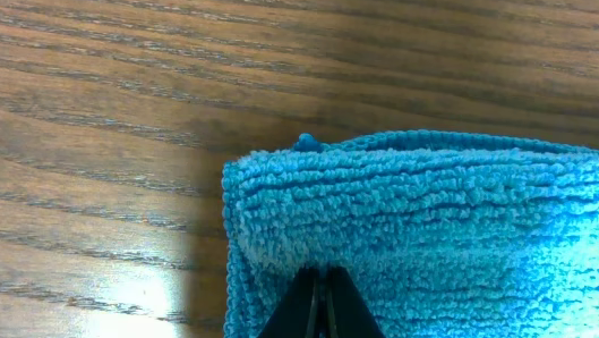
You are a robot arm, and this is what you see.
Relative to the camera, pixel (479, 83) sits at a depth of 101 millimeters.
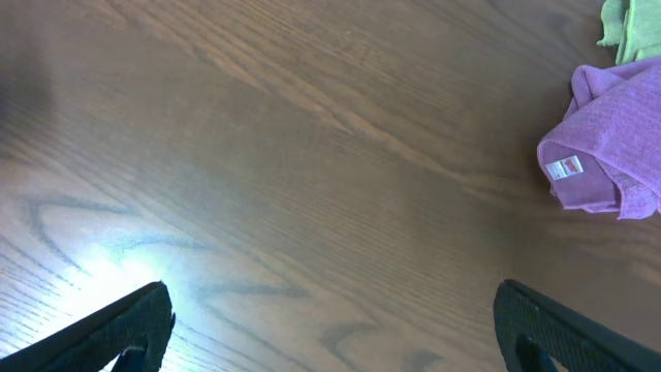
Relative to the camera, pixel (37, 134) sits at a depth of 347 millimeters.
